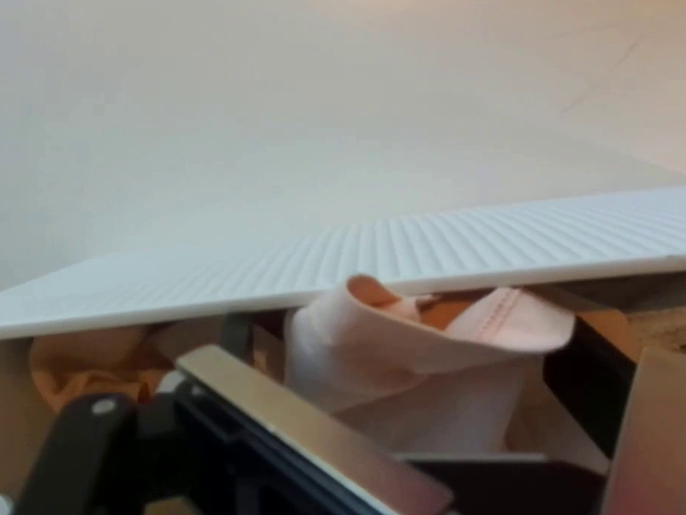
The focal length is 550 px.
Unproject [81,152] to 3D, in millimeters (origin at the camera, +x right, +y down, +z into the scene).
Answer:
(-147, -59, 299)

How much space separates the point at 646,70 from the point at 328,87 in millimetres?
154

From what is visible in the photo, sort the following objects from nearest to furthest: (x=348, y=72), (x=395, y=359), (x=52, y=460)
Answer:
(x=52, y=460)
(x=395, y=359)
(x=348, y=72)

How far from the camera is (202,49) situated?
11.25 inches

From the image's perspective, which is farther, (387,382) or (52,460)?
(387,382)

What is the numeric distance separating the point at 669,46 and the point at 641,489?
0.26 metres

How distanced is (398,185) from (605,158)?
0.10m

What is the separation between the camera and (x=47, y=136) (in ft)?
0.98

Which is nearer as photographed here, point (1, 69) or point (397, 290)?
point (397, 290)

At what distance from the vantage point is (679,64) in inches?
10.90

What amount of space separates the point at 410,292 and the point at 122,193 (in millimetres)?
219

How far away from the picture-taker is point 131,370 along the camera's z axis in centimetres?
27.4

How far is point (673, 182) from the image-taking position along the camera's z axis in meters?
0.29

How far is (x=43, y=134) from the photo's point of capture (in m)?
0.30

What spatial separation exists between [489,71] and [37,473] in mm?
266

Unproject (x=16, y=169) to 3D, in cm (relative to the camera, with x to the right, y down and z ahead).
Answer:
(-18.8, -5.1, 30.2)

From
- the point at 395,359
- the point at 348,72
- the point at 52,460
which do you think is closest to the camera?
the point at 52,460

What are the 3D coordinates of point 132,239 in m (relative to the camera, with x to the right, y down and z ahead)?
(-0.122, -0.011, 0.308)

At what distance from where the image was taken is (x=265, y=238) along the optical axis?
30.5 cm

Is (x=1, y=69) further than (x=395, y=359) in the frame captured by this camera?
Yes

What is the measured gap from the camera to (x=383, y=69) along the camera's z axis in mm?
284

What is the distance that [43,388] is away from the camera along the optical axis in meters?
0.24

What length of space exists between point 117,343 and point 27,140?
0.433ft
